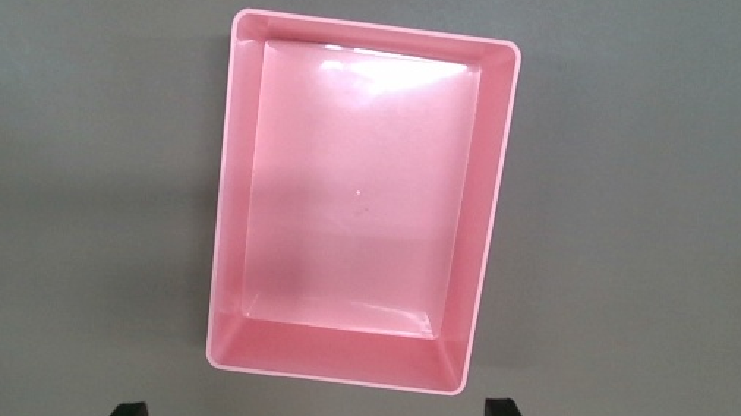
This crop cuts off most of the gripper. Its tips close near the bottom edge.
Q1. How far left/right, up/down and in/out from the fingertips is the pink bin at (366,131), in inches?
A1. 1.1 right, 3.3 up, 16.8 forward

